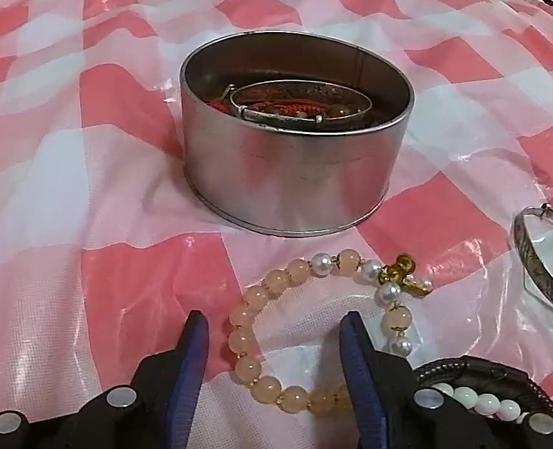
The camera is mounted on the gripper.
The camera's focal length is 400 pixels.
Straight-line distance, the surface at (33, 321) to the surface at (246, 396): 69 millimeters.
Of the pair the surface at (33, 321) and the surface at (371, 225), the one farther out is the surface at (371, 225).
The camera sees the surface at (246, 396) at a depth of 105 millimeters.
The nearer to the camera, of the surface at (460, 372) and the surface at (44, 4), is the surface at (460, 372).
